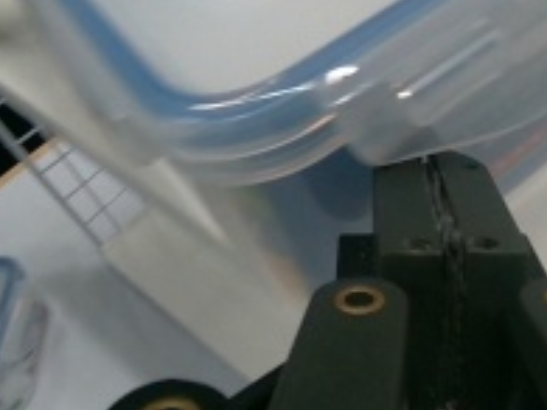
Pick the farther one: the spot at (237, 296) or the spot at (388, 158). spot at (237, 296)
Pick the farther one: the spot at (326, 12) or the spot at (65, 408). spot at (65, 408)
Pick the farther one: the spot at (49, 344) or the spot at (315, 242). spot at (49, 344)
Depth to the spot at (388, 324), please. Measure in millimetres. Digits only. 68
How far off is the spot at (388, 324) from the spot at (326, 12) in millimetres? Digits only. 63
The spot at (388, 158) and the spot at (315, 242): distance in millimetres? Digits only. 33
